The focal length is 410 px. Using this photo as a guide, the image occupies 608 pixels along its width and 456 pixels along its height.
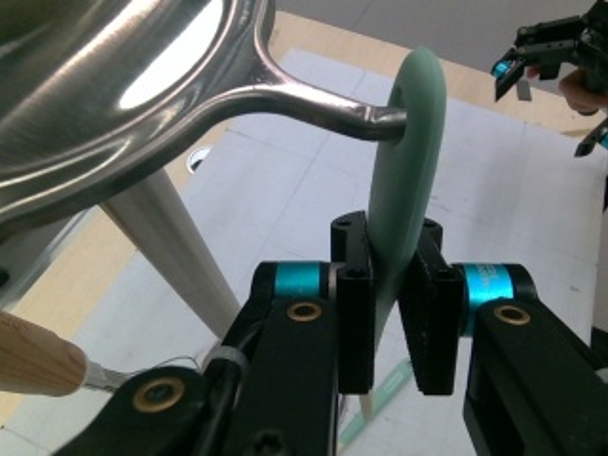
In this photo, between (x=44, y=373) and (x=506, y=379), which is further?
(x=44, y=373)

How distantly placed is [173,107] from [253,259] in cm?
39.3

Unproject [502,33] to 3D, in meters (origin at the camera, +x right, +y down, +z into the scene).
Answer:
(0.811, -0.796, 1.607)

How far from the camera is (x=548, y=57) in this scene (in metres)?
0.367

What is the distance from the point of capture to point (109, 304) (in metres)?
0.458

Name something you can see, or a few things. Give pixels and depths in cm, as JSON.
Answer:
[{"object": "hanging green spatula handle", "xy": [405, 171], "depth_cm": 8.3}]

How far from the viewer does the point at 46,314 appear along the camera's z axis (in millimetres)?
466

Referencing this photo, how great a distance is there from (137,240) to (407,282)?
0.079 metres

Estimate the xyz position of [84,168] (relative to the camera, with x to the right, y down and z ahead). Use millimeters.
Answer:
(-43, -12, 85)

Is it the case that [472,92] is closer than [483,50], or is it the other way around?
[472,92]

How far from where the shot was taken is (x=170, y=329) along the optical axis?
0.442 meters

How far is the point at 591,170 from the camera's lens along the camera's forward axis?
52.5 cm

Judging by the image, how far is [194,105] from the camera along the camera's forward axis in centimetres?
9.2

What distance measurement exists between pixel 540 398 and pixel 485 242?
46.9cm

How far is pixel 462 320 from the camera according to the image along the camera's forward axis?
0.081 metres

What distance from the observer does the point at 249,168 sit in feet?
1.779

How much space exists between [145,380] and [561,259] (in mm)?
521

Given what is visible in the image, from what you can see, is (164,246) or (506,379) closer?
(506,379)
